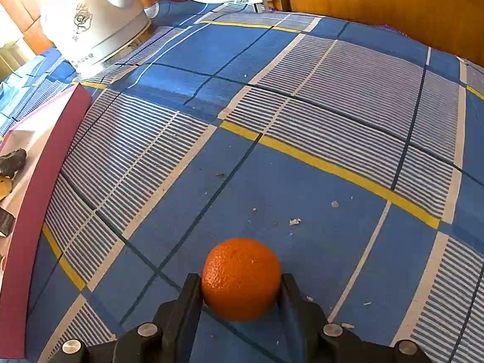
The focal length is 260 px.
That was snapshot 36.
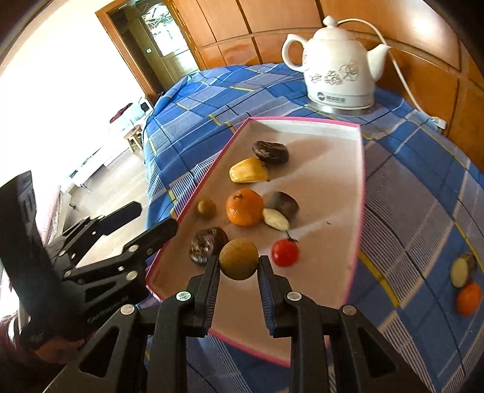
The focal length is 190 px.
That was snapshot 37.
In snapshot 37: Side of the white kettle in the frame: right.
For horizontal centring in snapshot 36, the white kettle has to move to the right.
